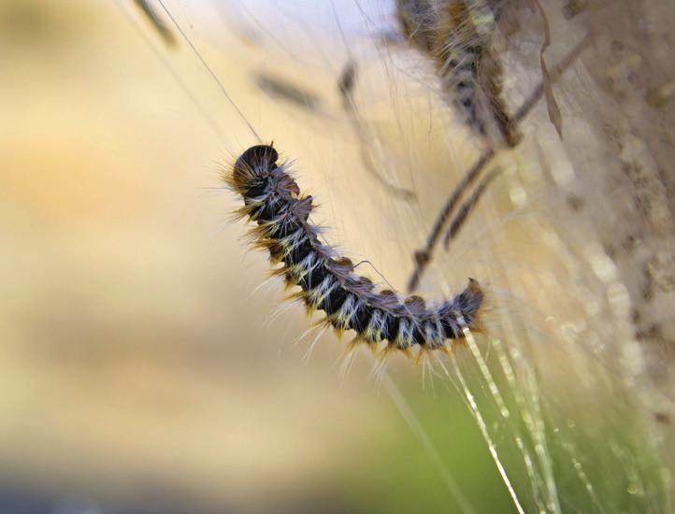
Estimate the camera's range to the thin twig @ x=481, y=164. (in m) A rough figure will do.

0.10 m.

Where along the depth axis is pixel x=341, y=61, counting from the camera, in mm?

106 mm.

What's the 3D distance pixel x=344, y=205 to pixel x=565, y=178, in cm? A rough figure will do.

3 cm.

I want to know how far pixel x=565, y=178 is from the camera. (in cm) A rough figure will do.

10 cm.

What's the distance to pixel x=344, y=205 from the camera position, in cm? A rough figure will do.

12 cm.

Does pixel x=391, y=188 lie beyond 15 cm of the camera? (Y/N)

N.

